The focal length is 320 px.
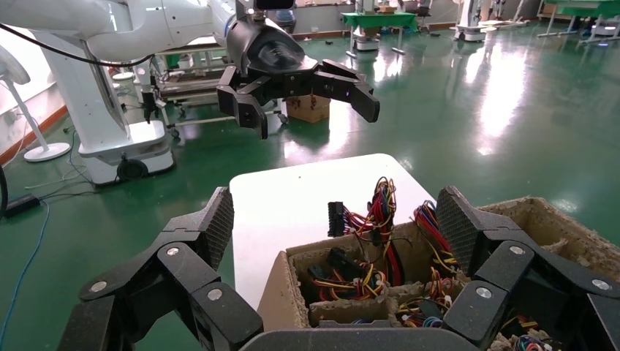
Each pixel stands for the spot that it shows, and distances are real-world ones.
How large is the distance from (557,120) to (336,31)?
14.700ft

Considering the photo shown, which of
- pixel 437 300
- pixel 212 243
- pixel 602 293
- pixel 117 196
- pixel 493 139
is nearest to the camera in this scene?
pixel 602 293

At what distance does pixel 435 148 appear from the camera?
2399mm

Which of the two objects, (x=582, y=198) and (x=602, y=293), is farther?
(x=582, y=198)

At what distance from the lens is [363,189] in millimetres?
910

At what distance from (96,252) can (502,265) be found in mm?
1965

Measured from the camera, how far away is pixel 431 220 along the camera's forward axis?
43.0cm

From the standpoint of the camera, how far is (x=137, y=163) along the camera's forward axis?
214.0 cm

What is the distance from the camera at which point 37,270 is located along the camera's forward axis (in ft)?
5.056

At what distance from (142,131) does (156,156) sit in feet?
0.629

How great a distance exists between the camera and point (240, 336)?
0.225ft

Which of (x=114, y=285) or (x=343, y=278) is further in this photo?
(x=343, y=278)

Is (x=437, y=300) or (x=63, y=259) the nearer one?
(x=437, y=300)

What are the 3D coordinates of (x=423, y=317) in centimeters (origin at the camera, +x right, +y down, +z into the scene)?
(11.5, 14.3, 32.7)

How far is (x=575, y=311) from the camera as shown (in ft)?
0.284

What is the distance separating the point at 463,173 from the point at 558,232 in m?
1.788

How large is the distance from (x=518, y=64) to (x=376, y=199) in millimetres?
4720

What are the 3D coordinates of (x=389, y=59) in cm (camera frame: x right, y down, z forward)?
(110.6, -171.5, 456.4)

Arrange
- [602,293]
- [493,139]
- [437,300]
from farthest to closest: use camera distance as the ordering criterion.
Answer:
[493,139], [437,300], [602,293]

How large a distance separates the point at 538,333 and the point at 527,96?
3.586m

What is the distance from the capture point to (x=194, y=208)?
1.936m

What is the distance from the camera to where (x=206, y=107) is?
3.215 meters

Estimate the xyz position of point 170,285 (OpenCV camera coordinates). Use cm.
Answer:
(-4.3, 3.2, 9.7)
